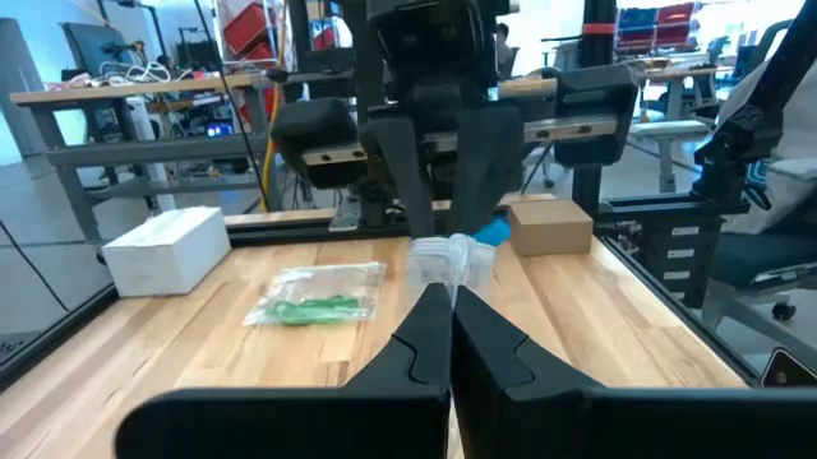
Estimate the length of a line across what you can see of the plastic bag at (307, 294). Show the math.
Physical size ≈ 16.0 cm
Edges: (262, 297), (378, 291)
Apparent size = √((378 − 262)² + (297 − 291)²) = 116 px
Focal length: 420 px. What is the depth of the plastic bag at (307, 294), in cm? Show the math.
Depth = focal length × physical size / apparent size = 420 × 16.0 / 116 = 57.9 cm
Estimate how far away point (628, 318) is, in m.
0.46
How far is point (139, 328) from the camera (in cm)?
52.1
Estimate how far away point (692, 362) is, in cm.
39.1
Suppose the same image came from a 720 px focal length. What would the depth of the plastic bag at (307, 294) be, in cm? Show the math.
Depth = focal length × physical size / apparent size = 720 × 16.0 / 116 = 99.3 cm
